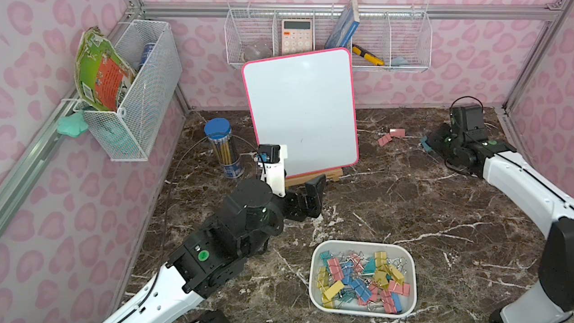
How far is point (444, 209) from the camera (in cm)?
97.2
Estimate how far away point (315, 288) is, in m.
0.826
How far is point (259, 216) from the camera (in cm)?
48.9
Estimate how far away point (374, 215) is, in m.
0.962
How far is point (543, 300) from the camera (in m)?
0.533
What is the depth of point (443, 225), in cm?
94.0
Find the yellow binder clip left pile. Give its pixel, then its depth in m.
(329, 289), 0.777 m
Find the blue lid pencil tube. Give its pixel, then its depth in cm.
(218, 130), 90.6 cm
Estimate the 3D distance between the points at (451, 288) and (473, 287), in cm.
5.3
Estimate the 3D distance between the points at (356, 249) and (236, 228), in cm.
46.0
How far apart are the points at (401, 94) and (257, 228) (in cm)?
87.3
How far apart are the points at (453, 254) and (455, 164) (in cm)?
24.7
